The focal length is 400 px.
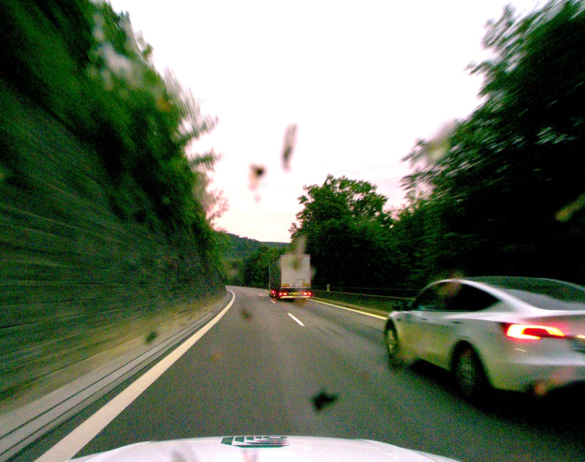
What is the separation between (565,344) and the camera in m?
3.95

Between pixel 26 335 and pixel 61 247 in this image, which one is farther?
pixel 61 247

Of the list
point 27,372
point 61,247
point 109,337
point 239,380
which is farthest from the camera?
point 109,337

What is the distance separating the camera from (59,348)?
5.56 m

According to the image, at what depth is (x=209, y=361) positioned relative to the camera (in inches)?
299

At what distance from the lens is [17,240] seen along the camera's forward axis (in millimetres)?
5413

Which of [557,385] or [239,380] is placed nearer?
[557,385]

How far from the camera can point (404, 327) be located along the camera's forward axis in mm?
7568

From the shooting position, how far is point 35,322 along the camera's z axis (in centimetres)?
518

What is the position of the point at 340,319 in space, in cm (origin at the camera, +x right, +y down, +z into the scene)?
(190, 368, 1675)

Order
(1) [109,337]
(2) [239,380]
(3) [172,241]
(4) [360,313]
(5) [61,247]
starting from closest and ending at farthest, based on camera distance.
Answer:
(2) [239,380], (5) [61,247], (1) [109,337], (3) [172,241], (4) [360,313]

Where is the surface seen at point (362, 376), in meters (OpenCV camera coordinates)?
(1.10, 2.33, 6.42)

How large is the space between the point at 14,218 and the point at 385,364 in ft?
21.6

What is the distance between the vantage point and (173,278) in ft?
50.1

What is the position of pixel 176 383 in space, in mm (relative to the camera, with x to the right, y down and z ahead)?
(-1814, 2334, 5856)

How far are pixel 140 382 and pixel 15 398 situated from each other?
5.97ft

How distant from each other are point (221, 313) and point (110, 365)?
558 inches

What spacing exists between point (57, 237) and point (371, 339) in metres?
7.82

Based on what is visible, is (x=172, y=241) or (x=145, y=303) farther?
(x=172, y=241)

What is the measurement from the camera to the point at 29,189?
20.2 feet

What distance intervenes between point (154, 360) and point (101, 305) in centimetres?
152

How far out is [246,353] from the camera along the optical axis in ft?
27.6

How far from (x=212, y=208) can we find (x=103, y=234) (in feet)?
66.7
